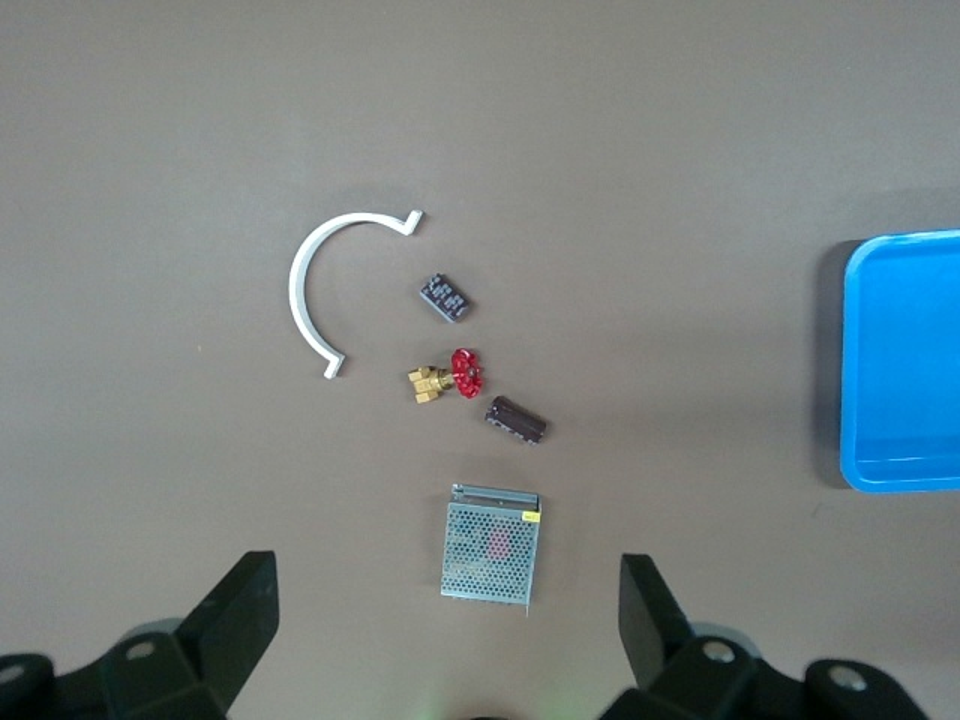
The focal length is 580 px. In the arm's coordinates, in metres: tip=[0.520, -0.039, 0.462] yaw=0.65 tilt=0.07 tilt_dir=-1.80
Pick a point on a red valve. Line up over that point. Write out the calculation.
Red valve: pixel (468, 374)
Spot straight below the gripper: (498, 366)
Offset right in the picture ~ -0.029 m
Offset up in the picture ~ -0.002 m
Picture right, in the arm's axes = (cos(yaw), sin(yaw)) = (cos(0.65), sin(0.65)) = (0.796, 0.605)
Picture up, in the arm's axes = (-sin(yaw), cos(yaw)) = (-0.605, 0.796)
Move = offset right * picture right + offset up * picture up = -0.029 * (0.796, 0.605) + (-0.002) * (-0.605, 0.796) = (-0.022, -0.019) m
Goal = tip + move = (0.520, -0.039) + (-0.022, -0.019) = (0.498, -0.058) m
Distance to move = sqrt((-0.022)**2 + (-0.019)**2) = 0.029 m
Lined up to begin with (within 0.02 m)? 0.029 >= 0.02, so no
